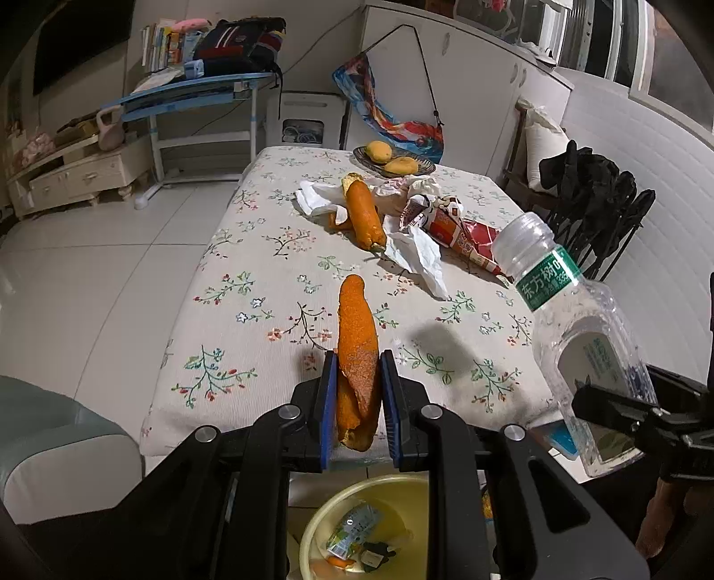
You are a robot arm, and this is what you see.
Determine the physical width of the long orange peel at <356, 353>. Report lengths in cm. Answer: 1.6
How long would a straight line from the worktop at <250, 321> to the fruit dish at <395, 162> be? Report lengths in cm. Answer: 36.2
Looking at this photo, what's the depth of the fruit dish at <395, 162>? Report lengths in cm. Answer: 42.3
